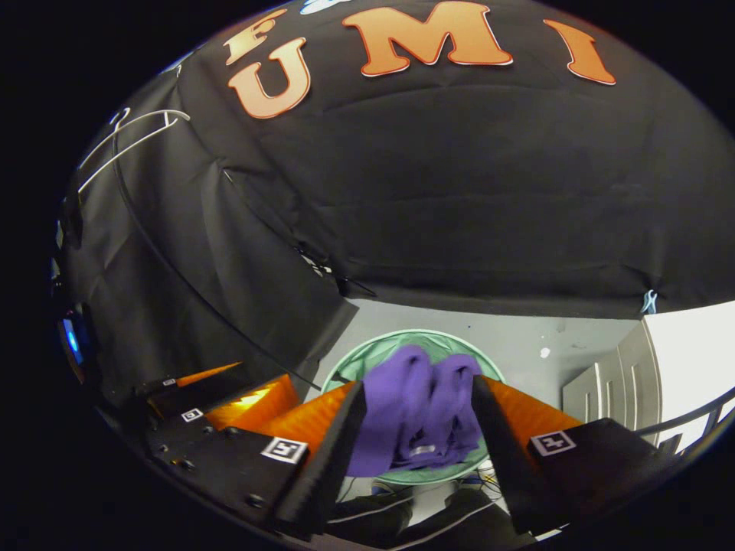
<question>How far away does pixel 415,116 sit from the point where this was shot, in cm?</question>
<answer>50.9cm</answer>
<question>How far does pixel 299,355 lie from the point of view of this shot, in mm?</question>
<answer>1223mm</answer>
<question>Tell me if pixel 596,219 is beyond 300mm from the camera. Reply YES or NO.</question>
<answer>YES</answer>
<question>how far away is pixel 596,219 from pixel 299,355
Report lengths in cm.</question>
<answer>147.9cm</answer>
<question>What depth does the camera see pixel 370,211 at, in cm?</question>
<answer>80.4cm</answer>
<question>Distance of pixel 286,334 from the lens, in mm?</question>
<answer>1150mm</answer>
